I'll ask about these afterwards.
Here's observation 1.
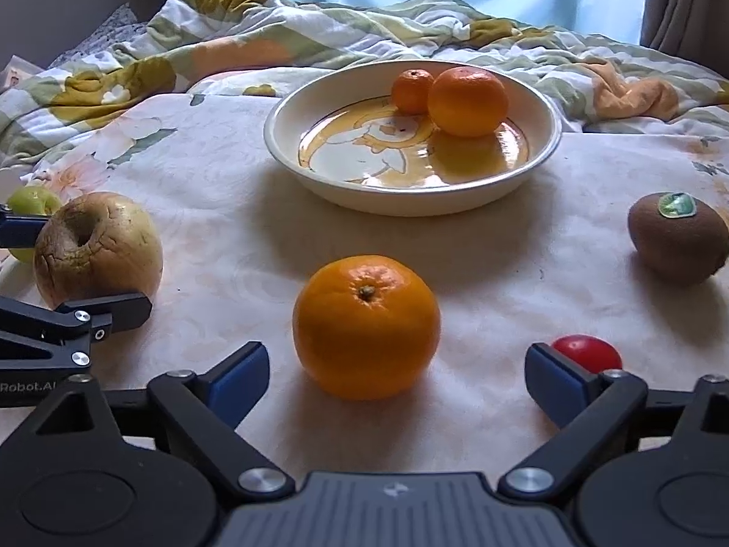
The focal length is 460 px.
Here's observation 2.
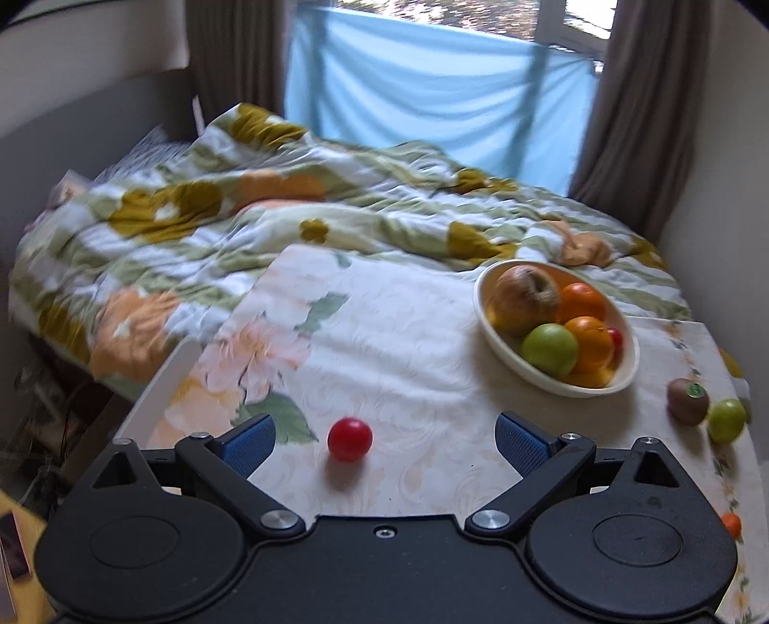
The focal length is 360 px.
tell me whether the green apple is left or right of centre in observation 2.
right
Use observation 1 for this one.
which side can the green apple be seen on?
left
